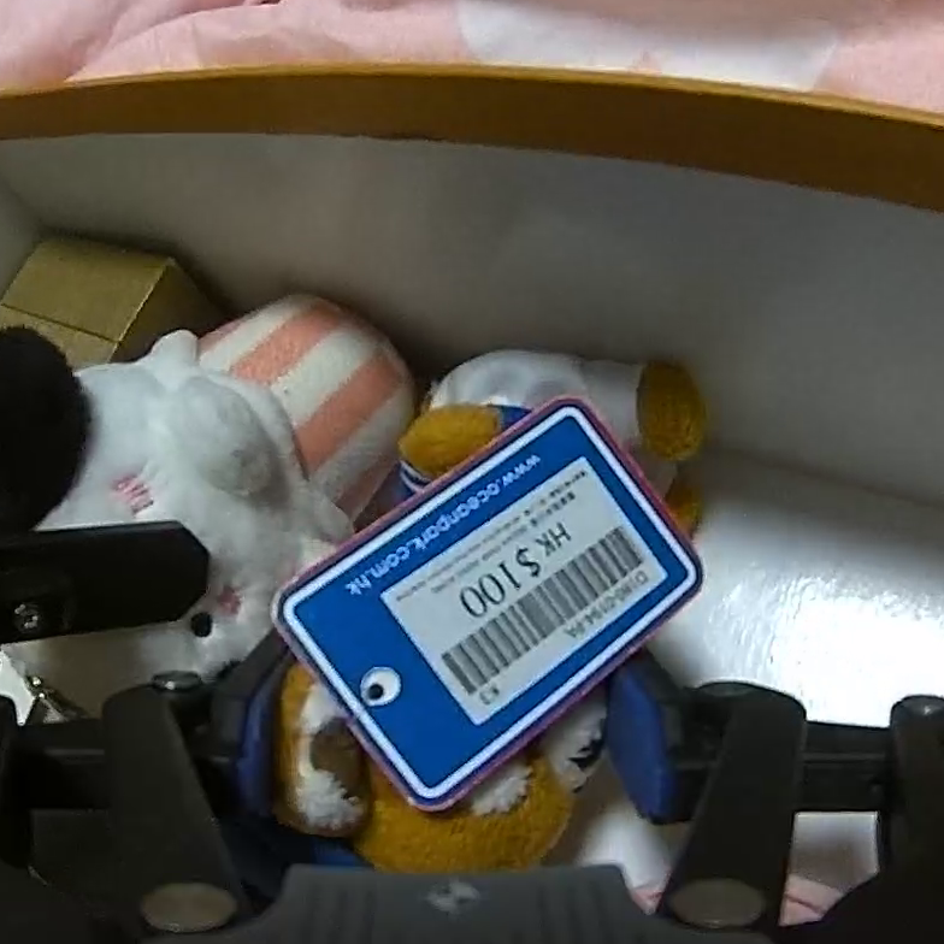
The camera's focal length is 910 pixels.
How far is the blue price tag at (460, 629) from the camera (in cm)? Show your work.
True size ≈ 5.3 cm
Edge pixels: (346, 714), (651, 489)
Size in pixels = √((651 − 346)² + (714 − 489)²) = 379 px
Distance = focal length × true size ÷ size in pixels = 910 × 5.3 ÷ 379 = 12.7 cm
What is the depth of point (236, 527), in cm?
16.5
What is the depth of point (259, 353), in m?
0.196
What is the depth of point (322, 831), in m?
0.114
